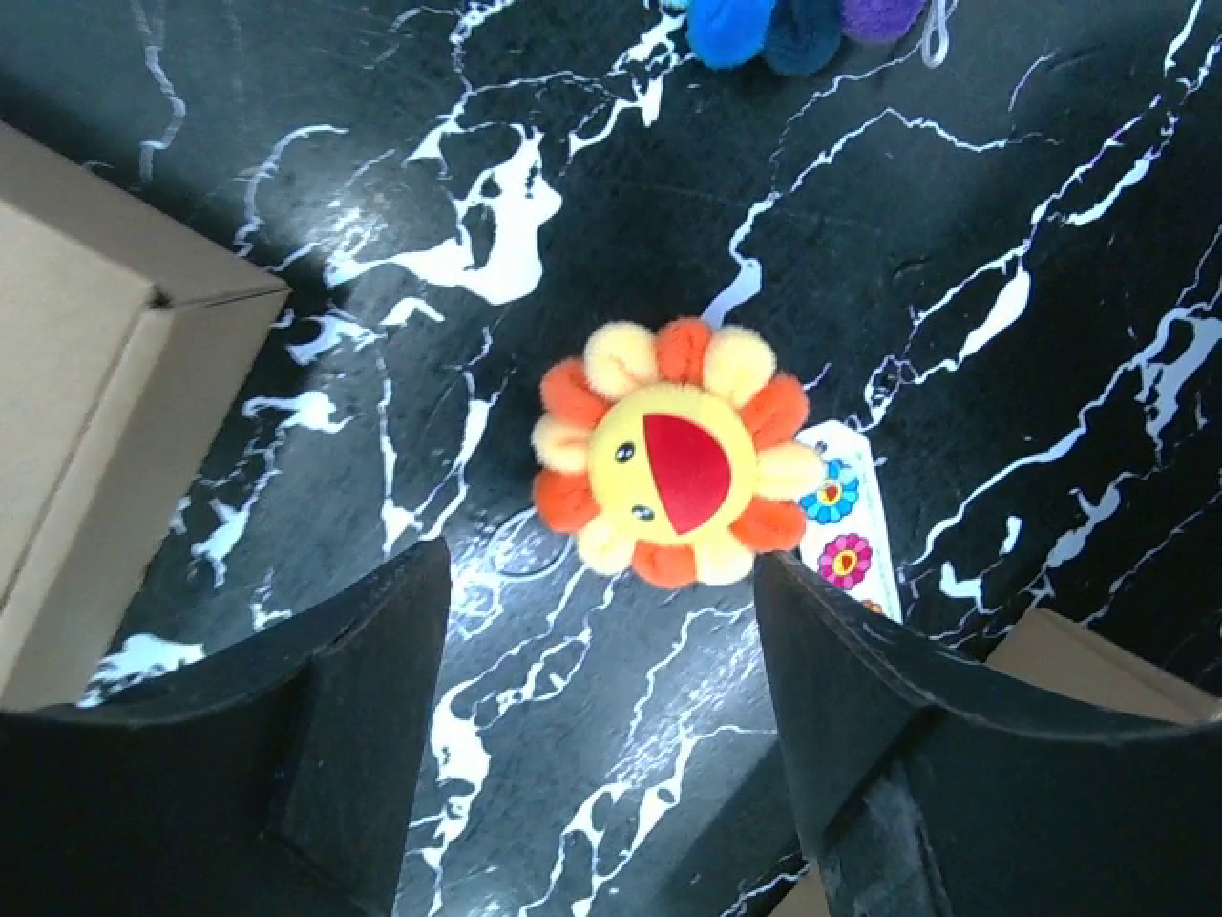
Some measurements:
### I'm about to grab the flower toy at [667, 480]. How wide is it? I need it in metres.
0.064 metres

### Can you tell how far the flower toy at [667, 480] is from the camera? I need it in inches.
6.8 inches

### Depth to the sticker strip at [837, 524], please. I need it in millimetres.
203 millimetres

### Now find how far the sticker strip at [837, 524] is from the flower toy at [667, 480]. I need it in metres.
0.059 metres

